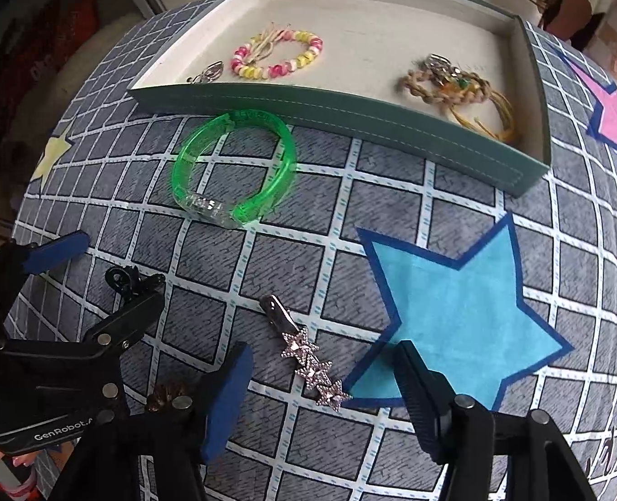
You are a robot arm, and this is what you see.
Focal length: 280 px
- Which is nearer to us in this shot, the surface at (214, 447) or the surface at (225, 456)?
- The surface at (214, 447).
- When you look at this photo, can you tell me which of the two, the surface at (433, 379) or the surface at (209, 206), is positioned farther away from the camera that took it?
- The surface at (209, 206).
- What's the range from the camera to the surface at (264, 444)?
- 11.6 cm.
